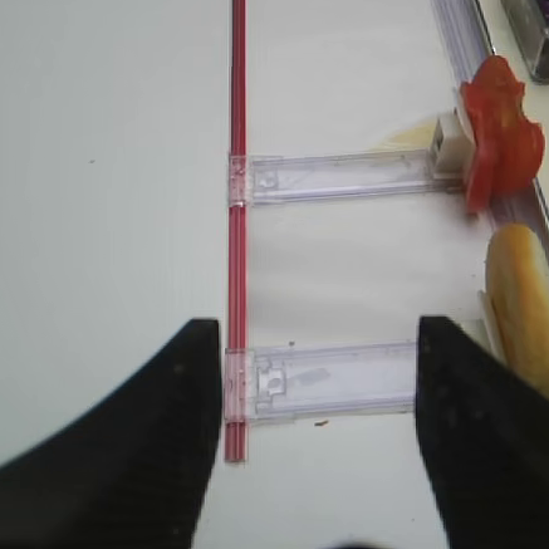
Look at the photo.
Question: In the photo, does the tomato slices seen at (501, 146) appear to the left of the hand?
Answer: Nope

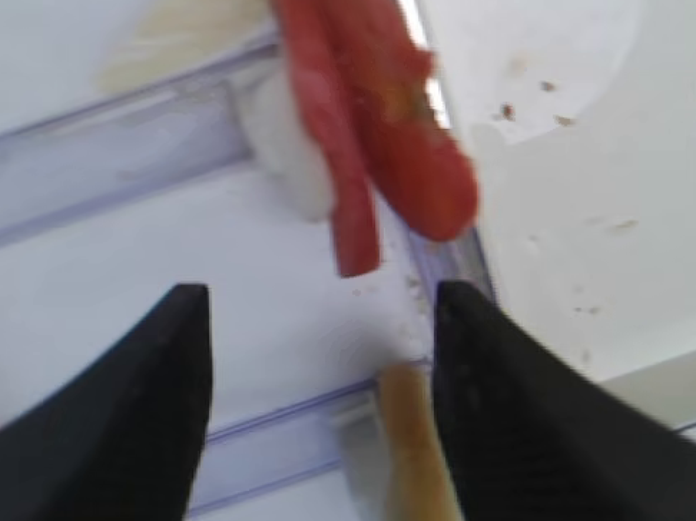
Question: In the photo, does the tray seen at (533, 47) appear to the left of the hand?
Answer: Nope

